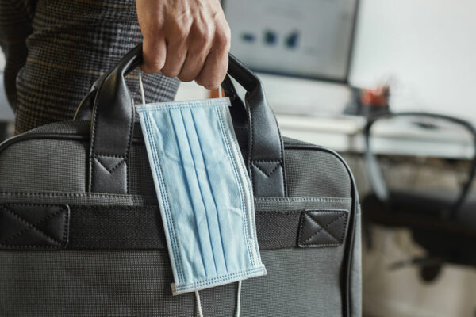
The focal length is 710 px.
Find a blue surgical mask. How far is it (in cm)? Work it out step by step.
Location: (202, 193)
Edge pixels: (180, 101), (223, 284)
Apparent size = sqrt((223 - 180)**2 + (284 - 101)**2) = 188 px
Real size ~ 17.3 cm
Distance = focal length * real size / apparent size = 710 * 17.3 / 188 = 65.3 cm
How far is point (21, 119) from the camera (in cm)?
74.7
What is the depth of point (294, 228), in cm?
69.7
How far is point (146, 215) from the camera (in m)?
0.63
